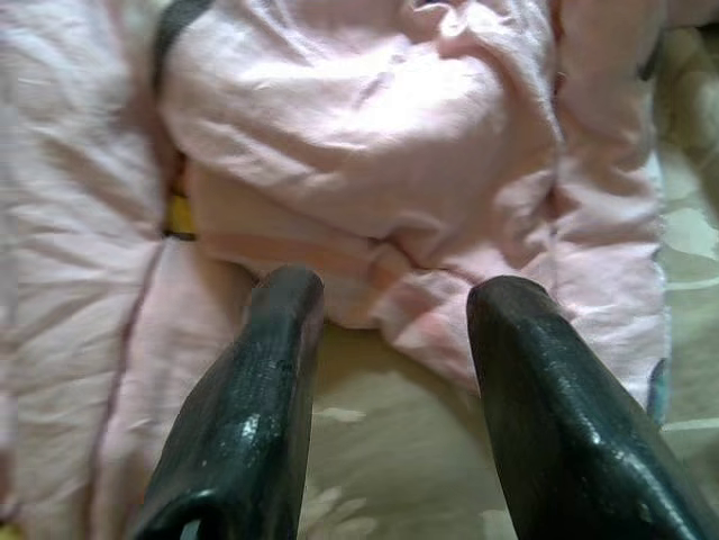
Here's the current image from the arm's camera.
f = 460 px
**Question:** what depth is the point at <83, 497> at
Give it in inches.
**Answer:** Around 6.6in.

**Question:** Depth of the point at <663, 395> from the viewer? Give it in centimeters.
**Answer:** The camera is 18.9cm from the point at <663, 395>.

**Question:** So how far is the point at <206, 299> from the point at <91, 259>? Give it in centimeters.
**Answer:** About 4.7cm apart.

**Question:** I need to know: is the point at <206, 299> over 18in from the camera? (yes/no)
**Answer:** No.

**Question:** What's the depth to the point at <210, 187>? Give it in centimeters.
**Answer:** Roughly 17.0cm from the viewpoint.

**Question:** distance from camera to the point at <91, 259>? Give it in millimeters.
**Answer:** Estimated at 179mm.

